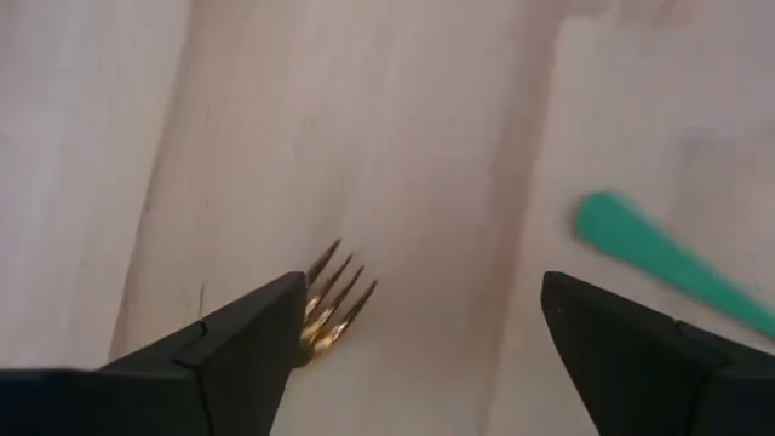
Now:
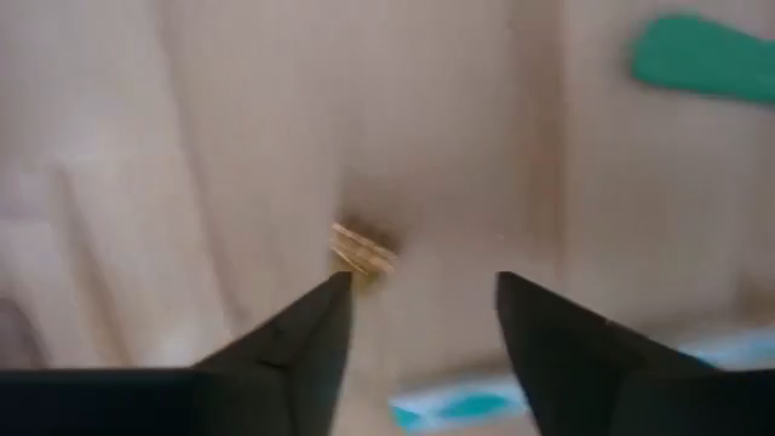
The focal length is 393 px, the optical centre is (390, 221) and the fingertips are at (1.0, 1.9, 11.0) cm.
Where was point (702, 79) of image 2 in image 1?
[623, 250]
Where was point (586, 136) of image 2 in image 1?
[533, 272]
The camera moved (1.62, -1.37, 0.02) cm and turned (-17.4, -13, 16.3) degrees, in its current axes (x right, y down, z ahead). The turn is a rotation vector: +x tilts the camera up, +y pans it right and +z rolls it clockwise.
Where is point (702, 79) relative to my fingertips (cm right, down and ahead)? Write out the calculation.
In image 1: (623, 250)
Lens distortion: small
Without the rotation = (623, 250) rotated by (17.4, 13, -16.3) degrees = (763, 24)
Shift in x = 763 - 702 = 61 px
Pixels from centre = 763 - 390 = 373 px
Depth = (focal length · move right - pixels from centre · move ahead) / shift = (393 · 1.62 - 373 · 0.02) / 61 = (636.66 - 7.46) / 61 = 629.2 / 61 = 10.3 cm
Right of the camera = (x - centre x) · depth / focal length = (702 - 390) · 10.3 / 393 = 8.2 cm
Down from the camera = (y - centre y) · depth / focal length = (79 - 221) · 10.3 / 393 = -3.7 cm
Offset = (right, down, depth) - fingertips = (8.2, -3.7, 10.3) - (1.0, 1.9, 11.0) = (7.2, -5.6, -0.7) cm
If I closed now, would that point be between the fingertips? no
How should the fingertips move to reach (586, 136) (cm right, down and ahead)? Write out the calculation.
In image 1: (533, 272)
Lens distortion: small
Without the rotation = (533, 272) rotated by (17.4, 13, -16.3) degrees = (642, 89)
Shift in x = 642 - 586 = 56 px
Pixels from centre = 642 - 390 = 252 px
Depth = (focal length · move right - pixels from centre · move ahead) / shift = (393 · 1.62 - 252 · 0.02) / 56 = (636.66 - 5.04) / 56 = 631.62 / 56 = 11.3 cm
Right of the camera = (x - centre x) · depth / focal length = (586 - 390) · 11.3 / 393 = 5.6 cm
Down from the camera = (y - centre y) · depth / focal length = (136 - 221) · 11.3 / 393 = -2.4 cm
Offset = (right, down, depth) - fingertips = (5.6, -2.4, 11.3) - (1.0, 1.9, 11.0) = (4.6, -4.3, 0.3) cm
If I closed now, would that point be between the fingertips? no
